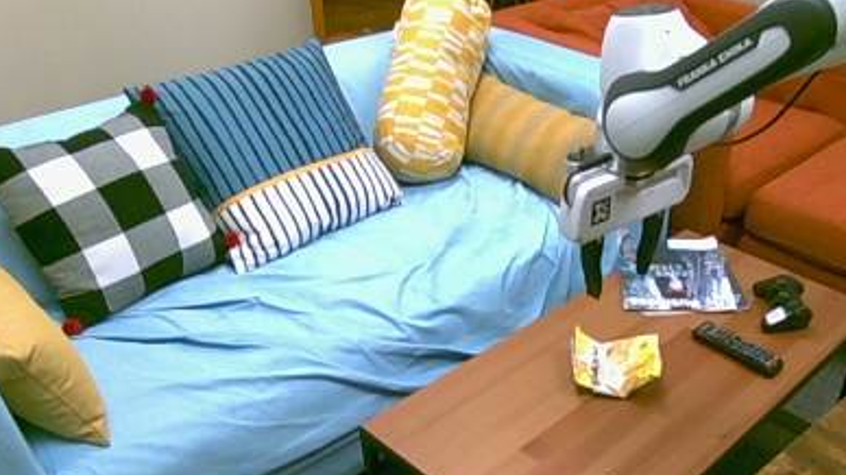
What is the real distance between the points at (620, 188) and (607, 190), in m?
0.02
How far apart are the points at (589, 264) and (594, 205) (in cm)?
9.8
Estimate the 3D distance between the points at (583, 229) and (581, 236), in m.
0.008
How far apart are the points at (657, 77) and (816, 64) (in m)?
0.15
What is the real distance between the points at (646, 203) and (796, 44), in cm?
35.7
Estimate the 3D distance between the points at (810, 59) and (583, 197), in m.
0.31
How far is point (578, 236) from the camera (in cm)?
100.7
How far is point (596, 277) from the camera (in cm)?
108.0
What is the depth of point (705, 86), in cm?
79.0
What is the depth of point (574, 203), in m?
0.99
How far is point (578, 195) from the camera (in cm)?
98.5
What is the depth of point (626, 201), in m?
1.04
